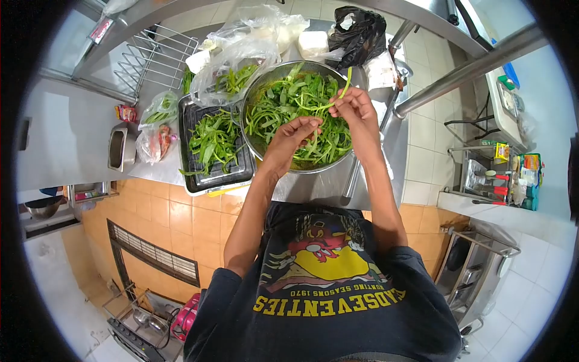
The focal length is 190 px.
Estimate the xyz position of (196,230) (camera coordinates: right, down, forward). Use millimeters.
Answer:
(-947, 462, 1464)

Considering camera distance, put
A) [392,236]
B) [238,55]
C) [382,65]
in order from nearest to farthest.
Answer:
[392,236] < [238,55] < [382,65]

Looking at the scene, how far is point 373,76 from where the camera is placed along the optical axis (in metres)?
0.478

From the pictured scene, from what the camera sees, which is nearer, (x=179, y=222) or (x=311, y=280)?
(x=311, y=280)

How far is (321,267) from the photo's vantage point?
0.279 m

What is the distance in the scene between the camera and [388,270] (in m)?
0.302

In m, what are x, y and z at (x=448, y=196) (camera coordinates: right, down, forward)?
(1.306, 0.146, 1.244)

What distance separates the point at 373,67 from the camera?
18.49 inches

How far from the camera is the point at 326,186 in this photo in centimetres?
55.2

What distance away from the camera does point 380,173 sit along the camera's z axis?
0.306 m

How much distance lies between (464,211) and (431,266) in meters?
0.787

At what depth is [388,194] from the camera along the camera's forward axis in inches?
12.46

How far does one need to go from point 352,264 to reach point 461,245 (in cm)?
169.6

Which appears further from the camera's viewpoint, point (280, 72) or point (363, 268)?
point (280, 72)

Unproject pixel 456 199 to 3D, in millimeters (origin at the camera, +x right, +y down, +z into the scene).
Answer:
(1321, 159, 1151)

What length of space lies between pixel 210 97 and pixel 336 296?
54.4 cm

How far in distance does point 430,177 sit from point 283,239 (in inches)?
61.67

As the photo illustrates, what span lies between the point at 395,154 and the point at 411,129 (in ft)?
3.702

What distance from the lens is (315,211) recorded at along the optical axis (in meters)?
0.490

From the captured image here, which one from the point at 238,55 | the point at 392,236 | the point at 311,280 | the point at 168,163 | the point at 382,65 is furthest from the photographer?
the point at 168,163

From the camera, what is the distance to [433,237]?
1436 millimetres

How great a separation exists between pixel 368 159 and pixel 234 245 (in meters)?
0.308

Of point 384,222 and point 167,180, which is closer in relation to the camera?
point 384,222
